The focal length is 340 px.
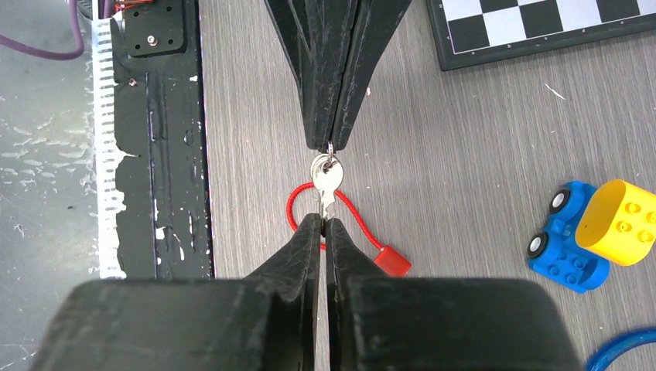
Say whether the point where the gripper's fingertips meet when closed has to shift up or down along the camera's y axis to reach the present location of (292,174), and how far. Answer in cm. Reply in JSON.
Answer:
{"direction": "up", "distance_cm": 3.0}

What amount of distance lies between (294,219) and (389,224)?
0.10m

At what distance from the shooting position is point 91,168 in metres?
0.38

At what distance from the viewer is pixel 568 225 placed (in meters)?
0.31

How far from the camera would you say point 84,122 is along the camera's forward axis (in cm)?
38.4

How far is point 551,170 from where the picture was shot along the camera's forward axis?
1.098 feet

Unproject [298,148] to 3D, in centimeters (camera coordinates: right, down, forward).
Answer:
(-3.4, -4.1, 36.1)

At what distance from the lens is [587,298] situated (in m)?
0.32

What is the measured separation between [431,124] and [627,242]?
0.19m

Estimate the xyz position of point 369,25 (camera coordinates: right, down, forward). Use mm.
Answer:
(12, -50, 104)

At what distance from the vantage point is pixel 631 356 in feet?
1.03

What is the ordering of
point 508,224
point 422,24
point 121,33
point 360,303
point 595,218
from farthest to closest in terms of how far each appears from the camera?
point 121,33 > point 422,24 > point 508,224 > point 595,218 > point 360,303

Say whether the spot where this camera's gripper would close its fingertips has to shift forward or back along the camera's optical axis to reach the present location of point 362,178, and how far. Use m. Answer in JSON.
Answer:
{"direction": "forward", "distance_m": 0.202}

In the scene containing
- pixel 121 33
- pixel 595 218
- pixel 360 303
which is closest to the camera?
pixel 360 303

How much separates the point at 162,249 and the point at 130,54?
22.7cm

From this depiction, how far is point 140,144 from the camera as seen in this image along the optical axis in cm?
37.5

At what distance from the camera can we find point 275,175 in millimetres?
361

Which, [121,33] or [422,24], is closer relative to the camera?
[422,24]

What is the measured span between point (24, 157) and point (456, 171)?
49.0 centimetres

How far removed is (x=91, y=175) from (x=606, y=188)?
51.4 centimetres

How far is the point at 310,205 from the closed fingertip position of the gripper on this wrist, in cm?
20.6

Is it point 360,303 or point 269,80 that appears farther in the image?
point 269,80

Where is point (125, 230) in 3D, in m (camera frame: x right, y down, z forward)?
(-0.226, 0.049, 0.368)

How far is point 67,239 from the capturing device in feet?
1.22

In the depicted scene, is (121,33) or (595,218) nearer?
(595,218)

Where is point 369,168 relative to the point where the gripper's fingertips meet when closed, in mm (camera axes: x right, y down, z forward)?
(44, -36, 202)

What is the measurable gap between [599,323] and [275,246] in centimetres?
32.6
